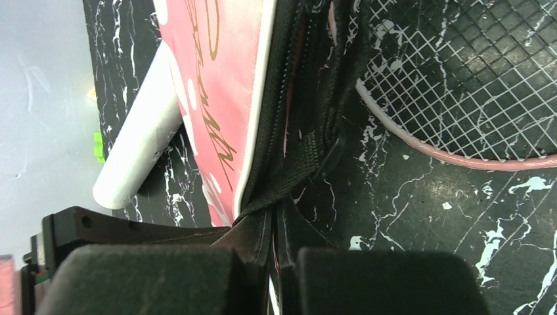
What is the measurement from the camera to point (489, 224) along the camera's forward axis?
0.682 feet

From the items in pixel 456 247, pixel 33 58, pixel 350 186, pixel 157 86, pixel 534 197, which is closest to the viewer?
pixel 534 197

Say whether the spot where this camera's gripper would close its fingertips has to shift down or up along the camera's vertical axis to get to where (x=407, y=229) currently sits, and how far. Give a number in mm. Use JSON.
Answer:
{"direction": "down", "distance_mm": 40}

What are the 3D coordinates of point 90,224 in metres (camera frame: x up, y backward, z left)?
(-0.037, -0.163, 0.109)

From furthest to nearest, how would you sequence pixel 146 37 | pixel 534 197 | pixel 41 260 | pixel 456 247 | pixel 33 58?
pixel 33 58 > pixel 146 37 > pixel 456 247 > pixel 534 197 > pixel 41 260

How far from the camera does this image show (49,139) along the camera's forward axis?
54.8cm

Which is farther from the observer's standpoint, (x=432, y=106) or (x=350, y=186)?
(x=350, y=186)

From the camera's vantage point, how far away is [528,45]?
0.175 m

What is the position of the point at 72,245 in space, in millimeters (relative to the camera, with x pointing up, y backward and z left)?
(-46, -151, 111)

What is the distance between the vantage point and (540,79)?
0.573ft

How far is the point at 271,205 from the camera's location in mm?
116

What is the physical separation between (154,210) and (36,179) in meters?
0.263

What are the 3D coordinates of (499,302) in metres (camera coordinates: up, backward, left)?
(-0.109, -0.215, -0.169)

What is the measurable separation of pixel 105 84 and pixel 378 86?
0.486 metres

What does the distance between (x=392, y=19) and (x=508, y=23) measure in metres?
0.073

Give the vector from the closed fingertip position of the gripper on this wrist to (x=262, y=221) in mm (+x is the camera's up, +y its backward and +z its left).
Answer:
(-2, 49, 4)

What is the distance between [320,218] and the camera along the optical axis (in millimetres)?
296

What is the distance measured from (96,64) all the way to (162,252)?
0.602 metres

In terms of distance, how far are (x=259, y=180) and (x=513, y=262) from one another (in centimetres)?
21.4

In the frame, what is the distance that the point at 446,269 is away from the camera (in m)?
0.032

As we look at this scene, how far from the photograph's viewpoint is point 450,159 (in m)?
0.213

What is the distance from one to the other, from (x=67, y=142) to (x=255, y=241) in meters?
0.653

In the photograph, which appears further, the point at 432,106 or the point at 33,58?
the point at 33,58

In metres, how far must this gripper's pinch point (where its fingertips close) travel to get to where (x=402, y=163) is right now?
0.136

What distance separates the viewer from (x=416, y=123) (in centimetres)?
22.2

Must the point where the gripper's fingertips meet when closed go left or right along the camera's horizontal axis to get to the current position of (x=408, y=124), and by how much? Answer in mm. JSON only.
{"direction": "right", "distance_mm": 105}
